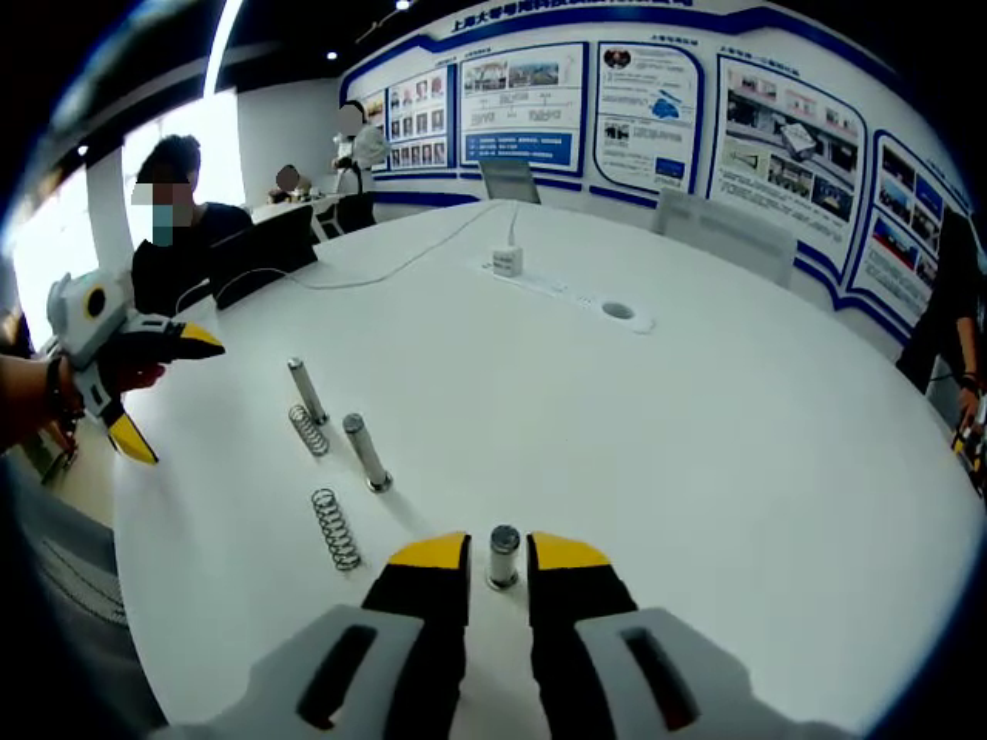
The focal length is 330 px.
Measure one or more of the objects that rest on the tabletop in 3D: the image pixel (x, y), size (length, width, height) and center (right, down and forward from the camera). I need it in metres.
1. metal pin: [505, 540], [0.013, 0.012, 0.059], [0.003, 0.085, 0.125] m
2. metal pin: [378, 478], [0.014, 0.010, 0.057], [-0.070, 0.050, 0.170] m

